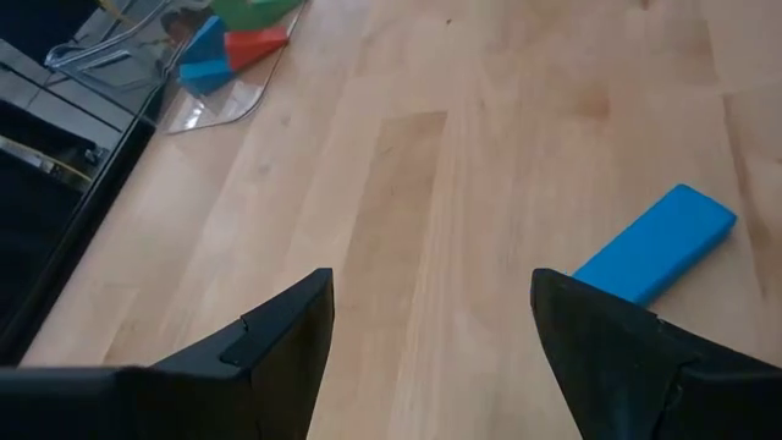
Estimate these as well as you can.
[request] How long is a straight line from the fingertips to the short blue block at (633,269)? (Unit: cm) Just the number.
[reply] 9.6
